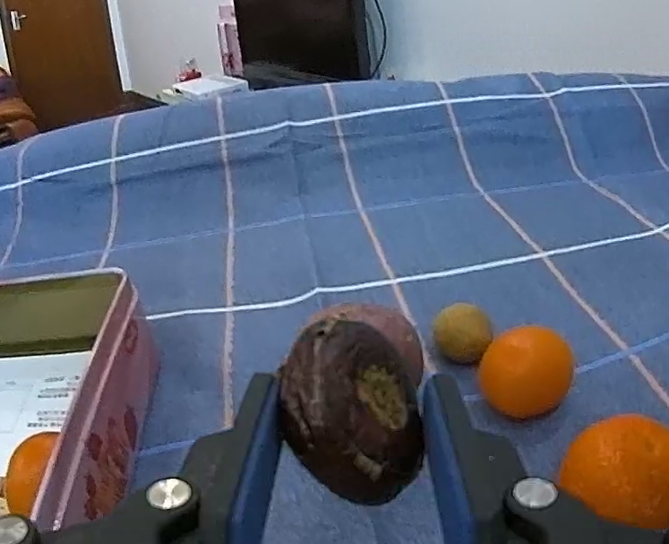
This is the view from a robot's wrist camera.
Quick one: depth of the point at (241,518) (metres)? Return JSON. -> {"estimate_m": 0.075}
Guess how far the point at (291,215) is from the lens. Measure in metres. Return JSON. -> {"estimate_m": 0.366}
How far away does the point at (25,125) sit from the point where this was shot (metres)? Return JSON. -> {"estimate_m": 2.768}
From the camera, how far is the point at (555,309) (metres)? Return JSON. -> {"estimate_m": 0.255}
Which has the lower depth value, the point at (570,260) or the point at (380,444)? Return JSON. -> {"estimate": "point at (380,444)"}
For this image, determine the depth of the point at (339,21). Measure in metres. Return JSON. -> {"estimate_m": 1.557}
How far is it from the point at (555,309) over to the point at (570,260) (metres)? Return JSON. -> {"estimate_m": 0.051}
